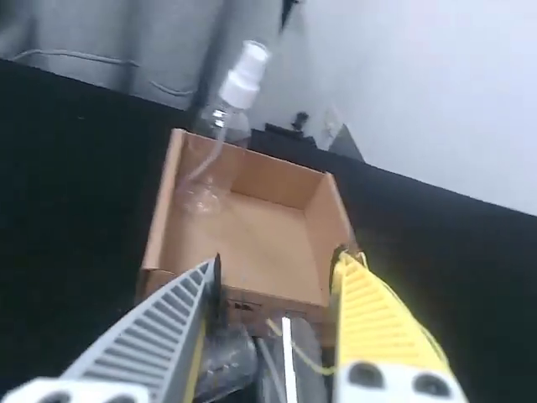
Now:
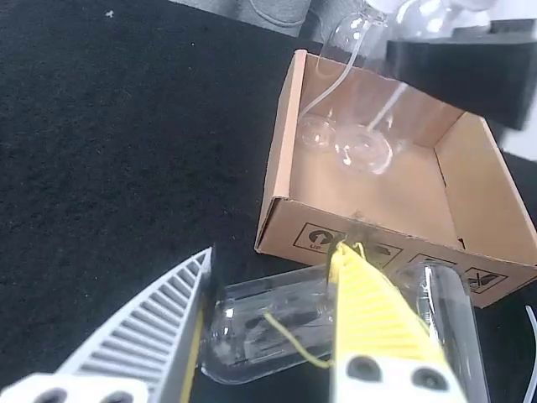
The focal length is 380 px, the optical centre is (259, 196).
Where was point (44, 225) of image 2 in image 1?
out of view
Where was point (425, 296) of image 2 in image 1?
[283, 346]
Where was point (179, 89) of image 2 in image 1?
[63, 162]
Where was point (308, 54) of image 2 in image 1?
[185, 133]
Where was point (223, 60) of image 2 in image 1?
[111, 132]
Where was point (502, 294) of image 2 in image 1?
hidden
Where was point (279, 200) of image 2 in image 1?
[150, 271]
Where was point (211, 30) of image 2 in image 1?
[101, 104]
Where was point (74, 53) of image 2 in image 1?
out of view
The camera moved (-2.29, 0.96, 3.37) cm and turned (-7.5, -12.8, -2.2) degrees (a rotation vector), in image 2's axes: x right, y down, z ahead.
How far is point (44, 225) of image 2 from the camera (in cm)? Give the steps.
Match in image 1: out of view, so can't triangulate
Estimated depth ≈ 20.9 cm
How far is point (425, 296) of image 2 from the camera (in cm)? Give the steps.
Match in image 1: (283, 346)
Lens distortion: small
Corrected for the turn = (283, 346) rotated by (7.5, 12.8, 2.2) degrees = (363, 298)
Parallax in x = 363 - 425 = -62 px
Pixels from centre = 363 - 259 = 104 px
Depth = (focal length × move right - pixels from centre × move ahead) / parallax = (380 × (-2.29) - 104 × 3.37) / (-62) = (-870.2 - 350.48) / (-62) = -1220.68 / (-62) = 19.7 cm
